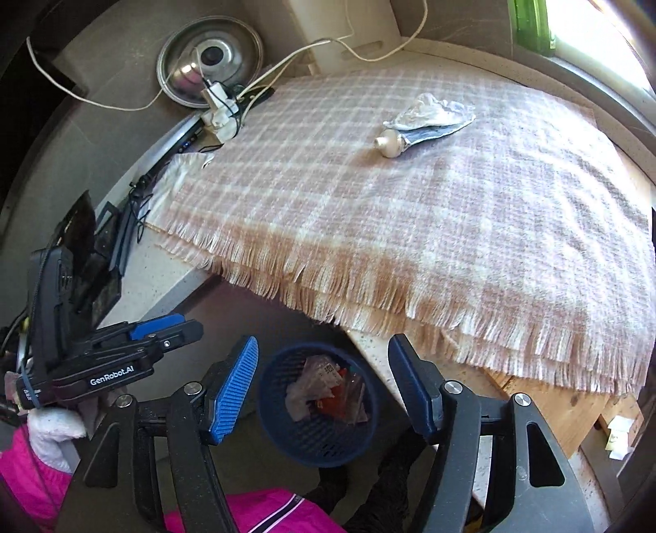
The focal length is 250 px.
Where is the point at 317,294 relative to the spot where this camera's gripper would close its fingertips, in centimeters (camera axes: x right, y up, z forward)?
(-0.7, 1.8, 8.3)

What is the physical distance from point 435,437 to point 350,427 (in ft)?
1.706

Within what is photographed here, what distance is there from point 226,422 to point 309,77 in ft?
2.071

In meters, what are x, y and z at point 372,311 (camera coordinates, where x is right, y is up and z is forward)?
(0.036, -0.029, 0.188)

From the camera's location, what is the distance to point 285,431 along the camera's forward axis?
1.502 feet

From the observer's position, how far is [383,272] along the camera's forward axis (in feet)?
0.602

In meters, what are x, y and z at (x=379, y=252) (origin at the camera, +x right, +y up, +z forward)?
(0.042, 0.016, 0.189)

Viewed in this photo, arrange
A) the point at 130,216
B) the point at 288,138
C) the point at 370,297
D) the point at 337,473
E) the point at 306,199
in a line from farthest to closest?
the point at 337,473 → the point at 130,216 → the point at 288,138 → the point at 306,199 → the point at 370,297

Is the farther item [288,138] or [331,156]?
[288,138]

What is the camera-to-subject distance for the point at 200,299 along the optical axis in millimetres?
346

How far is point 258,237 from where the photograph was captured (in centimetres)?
26.0

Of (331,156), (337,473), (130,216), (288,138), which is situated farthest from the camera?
(337,473)

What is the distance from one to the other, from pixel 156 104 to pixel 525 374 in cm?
88.4

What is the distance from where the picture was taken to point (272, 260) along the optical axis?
9.65 inches

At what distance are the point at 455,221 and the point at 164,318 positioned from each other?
0.273 meters

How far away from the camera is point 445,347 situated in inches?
5.80

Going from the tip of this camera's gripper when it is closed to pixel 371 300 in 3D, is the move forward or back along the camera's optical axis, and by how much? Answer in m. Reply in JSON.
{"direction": "forward", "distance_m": 0.058}

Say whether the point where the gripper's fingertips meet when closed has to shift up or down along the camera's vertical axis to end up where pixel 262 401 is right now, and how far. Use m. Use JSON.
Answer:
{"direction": "down", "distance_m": 0.224}

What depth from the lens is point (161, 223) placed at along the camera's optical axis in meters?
0.358

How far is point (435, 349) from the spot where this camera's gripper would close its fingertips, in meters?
0.078

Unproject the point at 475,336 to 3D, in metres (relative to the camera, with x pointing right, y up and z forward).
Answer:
(0.098, -0.041, 0.139)

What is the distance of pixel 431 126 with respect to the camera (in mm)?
251

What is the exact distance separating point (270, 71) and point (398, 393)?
560 millimetres

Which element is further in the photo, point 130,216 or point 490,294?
point 130,216

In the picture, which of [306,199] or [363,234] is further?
[306,199]

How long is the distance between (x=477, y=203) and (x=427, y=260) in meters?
0.075

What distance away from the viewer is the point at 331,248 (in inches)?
8.38
